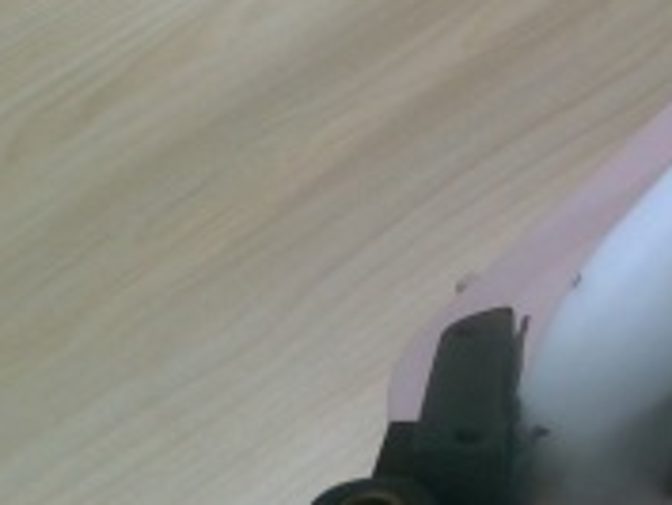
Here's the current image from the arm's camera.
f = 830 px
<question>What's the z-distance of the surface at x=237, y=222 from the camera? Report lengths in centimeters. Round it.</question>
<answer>36 centimeters, roughly.</answer>
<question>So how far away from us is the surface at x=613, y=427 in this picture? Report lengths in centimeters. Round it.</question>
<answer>The depth is 9 centimeters.</answer>
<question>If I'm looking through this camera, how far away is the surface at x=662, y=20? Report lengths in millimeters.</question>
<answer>Looks like 377 millimeters.</answer>
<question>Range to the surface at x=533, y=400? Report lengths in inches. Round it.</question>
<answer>Roughly 3 inches from the viewpoint.</answer>
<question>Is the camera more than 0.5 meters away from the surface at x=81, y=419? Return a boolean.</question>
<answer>False</answer>
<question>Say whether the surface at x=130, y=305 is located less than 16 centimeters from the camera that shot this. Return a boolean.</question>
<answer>False</answer>
